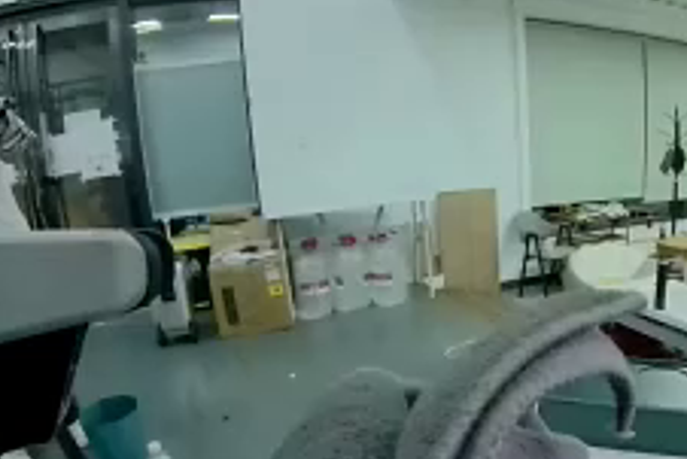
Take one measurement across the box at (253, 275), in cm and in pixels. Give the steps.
Real span ≈ 48.1 cm
Edges: (212, 282), (287, 270)
Span in pixels = √((287 − 212)² + (282 − 270)²) = 76 px
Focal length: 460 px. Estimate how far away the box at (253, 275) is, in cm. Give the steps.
Depth = focal length × real span / span in pixels = 460 × 48.1 / 76 = 291.1 cm
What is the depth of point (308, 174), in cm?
343.3
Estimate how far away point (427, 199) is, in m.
3.810
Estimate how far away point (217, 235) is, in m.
2.993
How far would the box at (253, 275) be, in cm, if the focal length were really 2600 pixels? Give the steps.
Depth = focal length × real span / span in pixels = 2600 × 48.1 / 76 = 1645.5 cm
